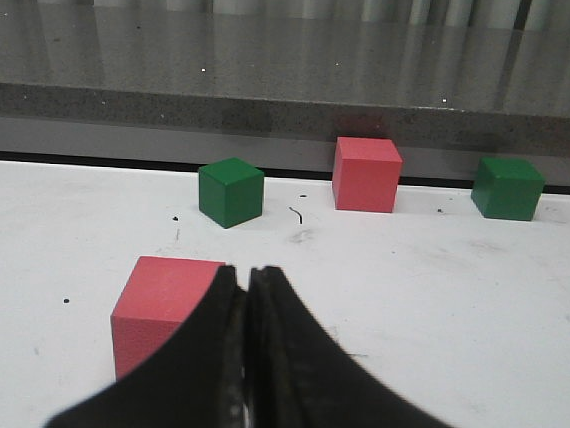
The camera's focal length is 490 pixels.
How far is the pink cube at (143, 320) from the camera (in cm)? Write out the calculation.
Actual size ≈ 7.5 cm
Edges: (115, 366), (182, 259)
Size in pixels = √((182 - 115)² + (366 - 259)²) = 126 px
Distance from the camera = focal length · actual size / size in pixels = 490 · 7.5 / 126 = 29.2 cm
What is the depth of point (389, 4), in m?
1.080
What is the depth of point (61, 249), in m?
0.433
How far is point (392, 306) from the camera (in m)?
0.382
